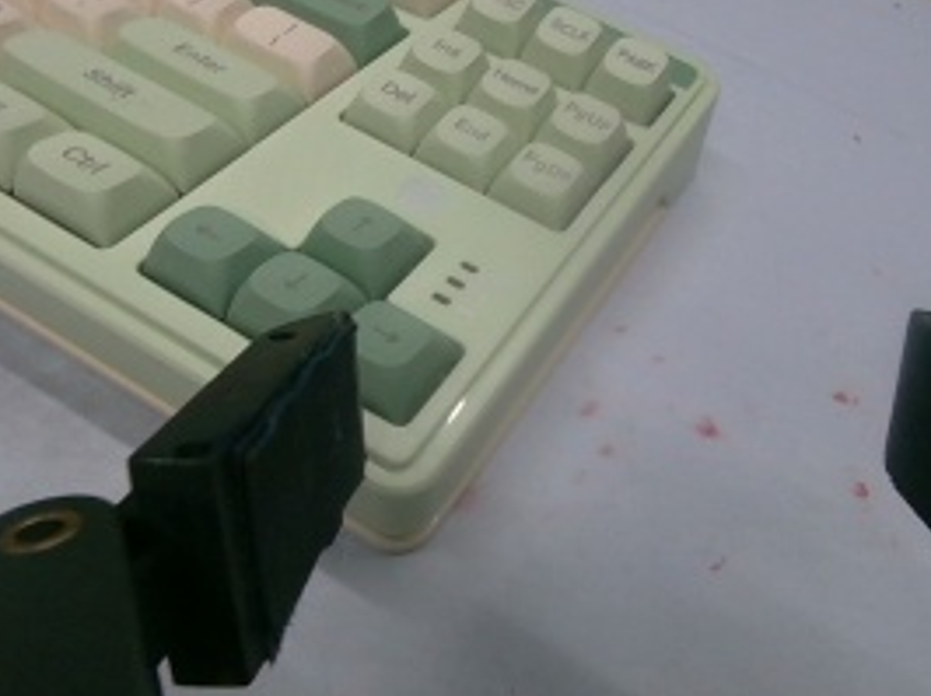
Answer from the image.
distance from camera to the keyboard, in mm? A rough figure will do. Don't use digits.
one hundred fifty-one millimetres
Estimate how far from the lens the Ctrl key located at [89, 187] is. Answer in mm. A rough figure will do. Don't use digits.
one hundred thirty-seven millimetres
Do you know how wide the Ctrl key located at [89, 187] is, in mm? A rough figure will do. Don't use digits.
twenty-three millimetres
